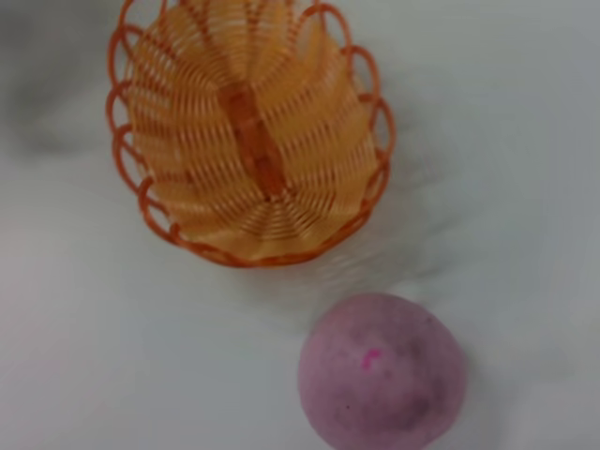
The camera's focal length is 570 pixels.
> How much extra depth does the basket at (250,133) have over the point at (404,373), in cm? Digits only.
9.5
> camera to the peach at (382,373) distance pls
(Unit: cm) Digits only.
20.1
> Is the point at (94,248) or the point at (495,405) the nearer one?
point at (495,405)
